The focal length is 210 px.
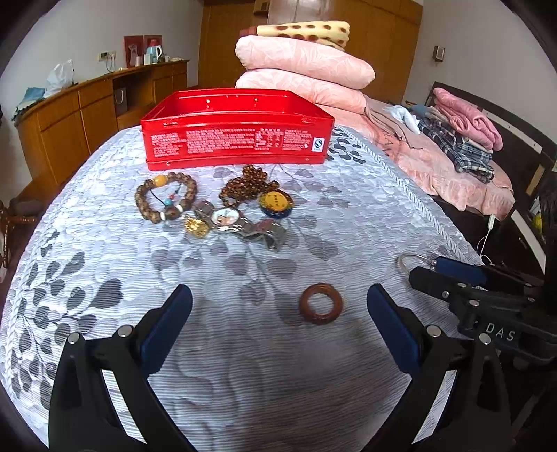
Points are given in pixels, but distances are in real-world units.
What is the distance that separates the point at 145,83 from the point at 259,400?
2.497m

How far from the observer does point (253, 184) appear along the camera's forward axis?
0.216m

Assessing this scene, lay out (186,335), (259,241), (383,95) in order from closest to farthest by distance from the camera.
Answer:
(186,335) < (259,241) < (383,95)

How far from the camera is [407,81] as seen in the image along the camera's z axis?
93.83 inches

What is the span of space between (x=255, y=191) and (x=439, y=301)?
0.206m

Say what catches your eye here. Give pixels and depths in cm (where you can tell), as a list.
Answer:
- yellow-blue pendant [276, 204]: 20.0 cm
- wooden bead bracelet [165, 196]
- steel watch [241, 223]: 17.5 cm
- brown wooden ring [320, 303]
- red tin box [236, 138]: 23.2 cm
- wooden cabinet [87, 111]

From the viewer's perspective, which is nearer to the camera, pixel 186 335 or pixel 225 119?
pixel 186 335

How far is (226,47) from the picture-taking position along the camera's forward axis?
268.4cm

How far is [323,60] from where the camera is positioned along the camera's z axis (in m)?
0.708

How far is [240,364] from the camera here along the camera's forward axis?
0.102 meters

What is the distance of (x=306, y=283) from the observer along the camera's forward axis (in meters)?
0.150

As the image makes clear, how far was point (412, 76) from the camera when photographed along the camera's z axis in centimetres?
223.5

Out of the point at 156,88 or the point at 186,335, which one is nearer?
the point at 186,335

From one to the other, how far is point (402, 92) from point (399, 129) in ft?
9.616

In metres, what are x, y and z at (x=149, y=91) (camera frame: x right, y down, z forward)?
(-1.344, -1.406, 1.556)

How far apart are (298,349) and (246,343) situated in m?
0.031

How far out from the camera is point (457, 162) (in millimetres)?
723

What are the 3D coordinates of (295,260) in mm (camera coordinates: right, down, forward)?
(12, 25, 164)
